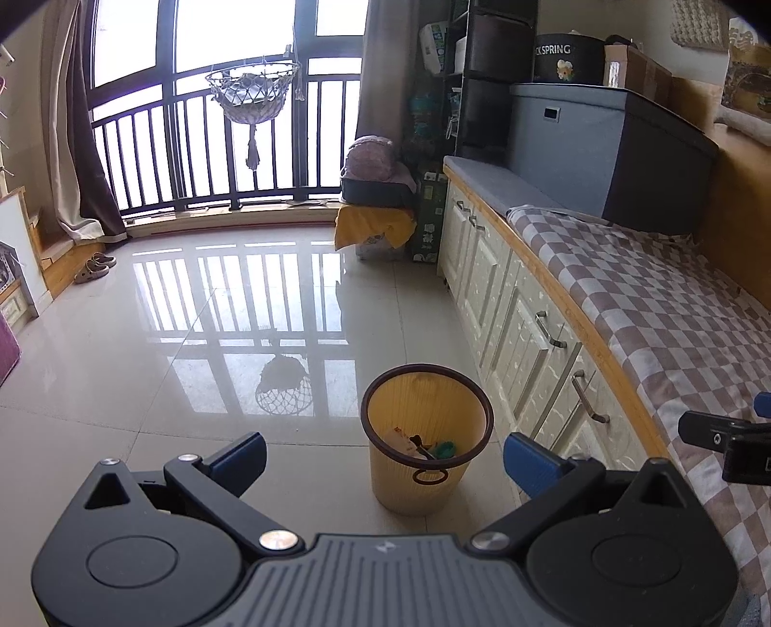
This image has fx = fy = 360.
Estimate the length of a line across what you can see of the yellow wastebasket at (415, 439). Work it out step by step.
True span ≈ 22.3 cm
Edges: (369, 447), (493, 426)
Span in the image = sqrt((493 - 369)^2 + (447 - 426)^2) = 126 px
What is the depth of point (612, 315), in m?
0.402
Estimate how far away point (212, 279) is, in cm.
151.5
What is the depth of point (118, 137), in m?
1.541
